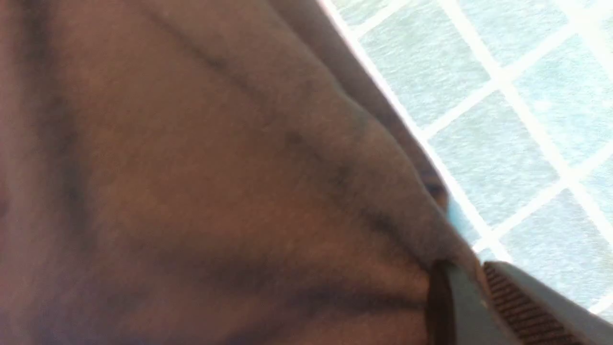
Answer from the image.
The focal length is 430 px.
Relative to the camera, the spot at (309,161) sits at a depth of 16.1 centimeters.
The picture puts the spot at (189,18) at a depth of 16.3 centimeters.
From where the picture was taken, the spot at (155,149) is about 16.0 centimeters away.
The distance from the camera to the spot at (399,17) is 17.0 centimeters.
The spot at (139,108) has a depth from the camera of 16.1 centimeters.
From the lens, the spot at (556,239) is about 16.7 centimeters away.
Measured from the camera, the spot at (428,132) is 16.8 centimeters away.
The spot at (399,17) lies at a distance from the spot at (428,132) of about 4.6 centimeters.
